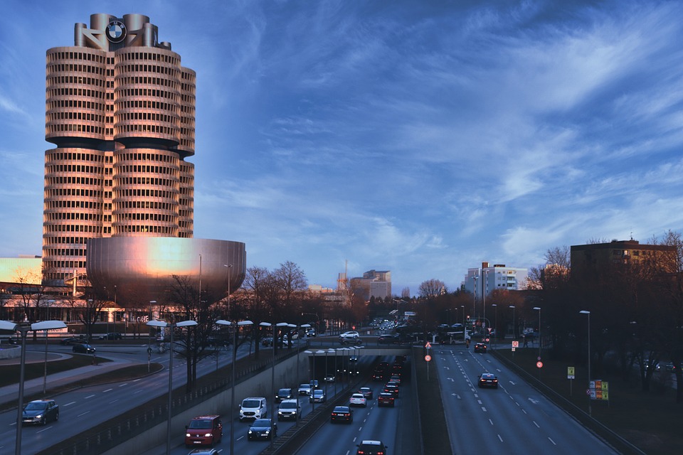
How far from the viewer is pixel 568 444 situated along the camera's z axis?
149ft

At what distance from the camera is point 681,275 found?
64.0 meters

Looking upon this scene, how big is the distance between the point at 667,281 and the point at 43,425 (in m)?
56.0

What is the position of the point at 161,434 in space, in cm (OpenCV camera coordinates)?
(-1158, 1337, 4475)

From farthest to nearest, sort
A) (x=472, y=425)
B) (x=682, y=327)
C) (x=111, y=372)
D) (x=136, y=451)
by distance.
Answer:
1. (x=111, y=372)
2. (x=682, y=327)
3. (x=472, y=425)
4. (x=136, y=451)

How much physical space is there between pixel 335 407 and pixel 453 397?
13.7 metres

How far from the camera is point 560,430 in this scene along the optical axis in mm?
50594

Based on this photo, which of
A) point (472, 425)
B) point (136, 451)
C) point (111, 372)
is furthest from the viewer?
point (111, 372)

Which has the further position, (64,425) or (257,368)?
(257,368)

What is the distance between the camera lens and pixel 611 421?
175ft

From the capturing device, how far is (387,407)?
70125 millimetres

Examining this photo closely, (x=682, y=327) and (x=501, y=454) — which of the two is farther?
(x=682, y=327)

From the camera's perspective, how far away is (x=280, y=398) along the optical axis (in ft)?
229

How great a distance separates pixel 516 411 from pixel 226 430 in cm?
2459

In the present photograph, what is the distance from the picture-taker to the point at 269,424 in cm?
4812

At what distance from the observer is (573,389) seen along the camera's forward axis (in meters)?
71.2

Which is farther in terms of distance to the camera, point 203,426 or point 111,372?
point 111,372

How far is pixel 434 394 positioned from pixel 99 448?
38.2 meters

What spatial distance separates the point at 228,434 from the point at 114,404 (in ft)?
37.7

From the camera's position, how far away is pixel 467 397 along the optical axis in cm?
6650

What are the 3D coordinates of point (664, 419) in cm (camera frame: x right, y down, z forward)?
(2526, 1501, 5434)

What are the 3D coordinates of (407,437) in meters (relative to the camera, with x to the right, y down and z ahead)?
(4.94, 15.80, 52.16)

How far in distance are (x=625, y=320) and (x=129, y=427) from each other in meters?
53.0
